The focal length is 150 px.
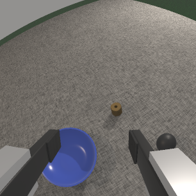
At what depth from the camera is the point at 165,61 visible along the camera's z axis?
0.411 meters

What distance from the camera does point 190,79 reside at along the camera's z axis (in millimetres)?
347

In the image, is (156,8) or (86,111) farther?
(156,8)

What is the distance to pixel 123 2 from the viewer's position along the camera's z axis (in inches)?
34.21

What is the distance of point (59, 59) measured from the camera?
54.0 centimetres

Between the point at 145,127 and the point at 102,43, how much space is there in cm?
37.8

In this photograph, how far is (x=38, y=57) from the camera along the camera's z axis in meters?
0.595

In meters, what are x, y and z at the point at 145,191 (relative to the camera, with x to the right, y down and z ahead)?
(0.082, 0.173, 0.220)

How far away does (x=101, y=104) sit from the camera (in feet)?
1.202

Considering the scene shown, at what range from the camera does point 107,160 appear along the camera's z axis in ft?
0.906

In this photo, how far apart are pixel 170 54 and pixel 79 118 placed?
34.7 cm

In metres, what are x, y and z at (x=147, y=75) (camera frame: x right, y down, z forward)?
(0.137, -0.061, 0.391)

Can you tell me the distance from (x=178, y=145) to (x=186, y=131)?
0.038 m

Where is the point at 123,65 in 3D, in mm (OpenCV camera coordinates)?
(79, -99, 437)

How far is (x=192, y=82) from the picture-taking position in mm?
338

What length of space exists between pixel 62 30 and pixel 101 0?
0.526 m

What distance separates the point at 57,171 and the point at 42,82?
0.998ft

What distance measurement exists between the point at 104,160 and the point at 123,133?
0.236 feet

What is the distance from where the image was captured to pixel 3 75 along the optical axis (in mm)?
586
